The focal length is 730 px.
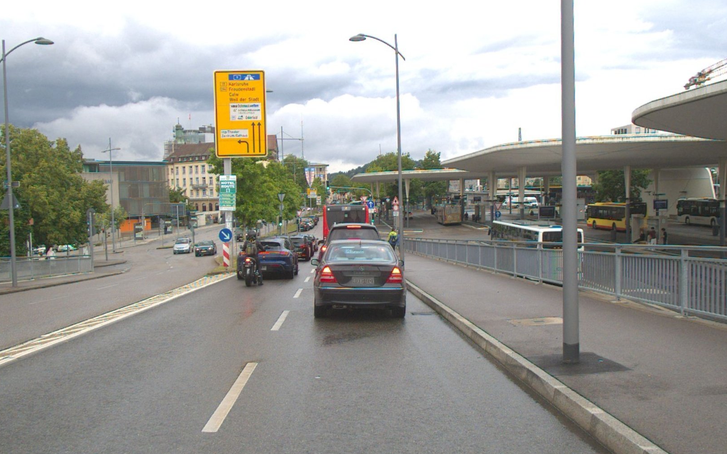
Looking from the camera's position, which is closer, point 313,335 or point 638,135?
point 313,335

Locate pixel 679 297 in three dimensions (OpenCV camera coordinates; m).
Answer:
(4.70, 1.00, 10.83)

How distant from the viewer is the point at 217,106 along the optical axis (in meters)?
32.6

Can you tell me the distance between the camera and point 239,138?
3275 centimetres

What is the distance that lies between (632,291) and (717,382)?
6.39 m

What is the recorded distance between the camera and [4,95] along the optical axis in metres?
26.0

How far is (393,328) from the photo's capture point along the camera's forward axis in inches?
466

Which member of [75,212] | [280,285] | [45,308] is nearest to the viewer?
[45,308]

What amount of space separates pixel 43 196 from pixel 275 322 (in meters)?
51.2

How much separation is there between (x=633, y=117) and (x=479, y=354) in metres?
19.4

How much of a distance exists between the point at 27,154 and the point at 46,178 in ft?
9.01

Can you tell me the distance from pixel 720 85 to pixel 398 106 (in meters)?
11.7

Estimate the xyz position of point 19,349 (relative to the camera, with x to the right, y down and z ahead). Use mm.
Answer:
(-4648, 1582, 9737)

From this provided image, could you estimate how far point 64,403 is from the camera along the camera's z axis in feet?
20.8

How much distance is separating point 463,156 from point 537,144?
16.0 meters

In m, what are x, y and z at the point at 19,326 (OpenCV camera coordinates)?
(-6.10, 1.68, 12.79)

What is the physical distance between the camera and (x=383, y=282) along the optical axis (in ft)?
41.1

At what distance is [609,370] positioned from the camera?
7073 mm

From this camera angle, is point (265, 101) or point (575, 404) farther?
point (265, 101)

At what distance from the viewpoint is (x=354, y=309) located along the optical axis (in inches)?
525

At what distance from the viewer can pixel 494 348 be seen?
9.37m

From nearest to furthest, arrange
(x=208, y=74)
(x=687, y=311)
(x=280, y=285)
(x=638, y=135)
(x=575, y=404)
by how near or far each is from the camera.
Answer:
(x=575, y=404)
(x=687, y=311)
(x=280, y=285)
(x=208, y=74)
(x=638, y=135)
